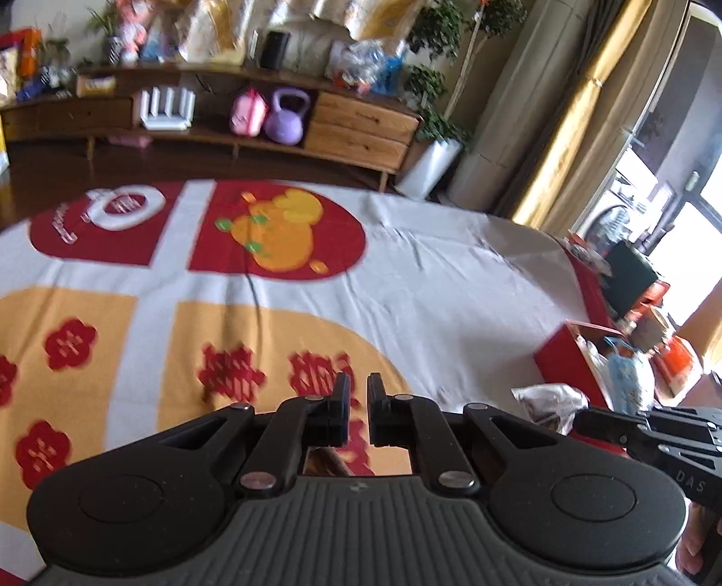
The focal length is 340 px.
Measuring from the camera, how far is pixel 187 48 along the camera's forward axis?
3.603 feet

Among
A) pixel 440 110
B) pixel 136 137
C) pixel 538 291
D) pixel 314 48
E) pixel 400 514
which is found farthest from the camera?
pixel 440 110

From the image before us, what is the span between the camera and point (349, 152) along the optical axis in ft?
4.924

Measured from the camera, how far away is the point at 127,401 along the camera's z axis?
0.196 m

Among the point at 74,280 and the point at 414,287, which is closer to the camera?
the point at 74,280

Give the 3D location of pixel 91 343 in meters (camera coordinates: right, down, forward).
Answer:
(-0.218, 0.035, 0.212)

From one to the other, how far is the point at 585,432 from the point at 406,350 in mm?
185

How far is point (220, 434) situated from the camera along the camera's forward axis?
73mm

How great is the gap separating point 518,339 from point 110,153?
182.9 cm

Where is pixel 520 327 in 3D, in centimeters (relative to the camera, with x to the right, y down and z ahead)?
(22.2, 3.8, 42.1)

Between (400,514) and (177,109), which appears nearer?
(400,514)

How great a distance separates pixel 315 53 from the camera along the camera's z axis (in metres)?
1.392

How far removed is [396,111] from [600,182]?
113.7 cm

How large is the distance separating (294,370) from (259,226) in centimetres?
20.0

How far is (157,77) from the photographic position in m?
1.098

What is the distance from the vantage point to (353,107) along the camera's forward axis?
134.6 centimetres

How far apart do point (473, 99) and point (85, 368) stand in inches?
77.09

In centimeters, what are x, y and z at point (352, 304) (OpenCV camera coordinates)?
(-0.5, 0.4, 34.8)

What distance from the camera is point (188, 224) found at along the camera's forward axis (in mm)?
352

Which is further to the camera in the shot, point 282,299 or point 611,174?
point 611,174

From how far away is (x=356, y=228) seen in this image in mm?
456

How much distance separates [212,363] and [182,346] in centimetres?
3.0

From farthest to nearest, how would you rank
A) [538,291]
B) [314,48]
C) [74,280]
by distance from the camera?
[314,48] > [538,291] > [74,280]
